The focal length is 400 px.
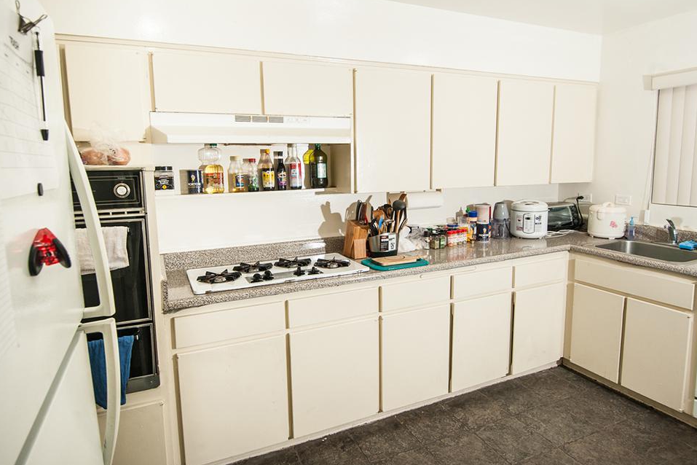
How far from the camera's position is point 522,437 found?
7.55 feet

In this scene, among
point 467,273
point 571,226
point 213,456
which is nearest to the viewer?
point 213,456

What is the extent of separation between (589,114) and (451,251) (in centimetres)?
171

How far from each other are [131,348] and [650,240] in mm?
3451

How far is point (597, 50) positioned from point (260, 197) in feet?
9.89

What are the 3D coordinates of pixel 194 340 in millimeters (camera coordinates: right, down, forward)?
(-732, 508, 1924)

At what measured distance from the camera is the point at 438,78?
2577 millimetres

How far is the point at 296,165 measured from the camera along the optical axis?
2.41 m

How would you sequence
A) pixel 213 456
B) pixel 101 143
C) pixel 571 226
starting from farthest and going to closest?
pixel 571 226 > pixel 213 456 > pixel 101 143

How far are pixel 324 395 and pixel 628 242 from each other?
247 centimetres

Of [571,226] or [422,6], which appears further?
[571,226]

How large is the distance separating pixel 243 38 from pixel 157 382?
1.82 meters

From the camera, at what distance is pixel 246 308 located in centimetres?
200

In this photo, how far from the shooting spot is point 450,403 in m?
2.63

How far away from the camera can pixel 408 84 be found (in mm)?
2496

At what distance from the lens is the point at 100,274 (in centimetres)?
105

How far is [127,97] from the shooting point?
192 centimetres

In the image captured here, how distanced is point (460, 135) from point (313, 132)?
1.10 meters

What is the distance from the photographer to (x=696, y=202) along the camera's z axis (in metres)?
2.80

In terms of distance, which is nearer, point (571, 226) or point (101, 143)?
point (101, 143)

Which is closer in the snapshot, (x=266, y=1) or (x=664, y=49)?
(x=266, y=1)

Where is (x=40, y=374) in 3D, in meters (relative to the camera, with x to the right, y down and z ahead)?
(-0.49, 0.22, 0.65)

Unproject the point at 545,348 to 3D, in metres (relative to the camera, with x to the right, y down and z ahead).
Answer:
(1.40, 0.82, 2.92)
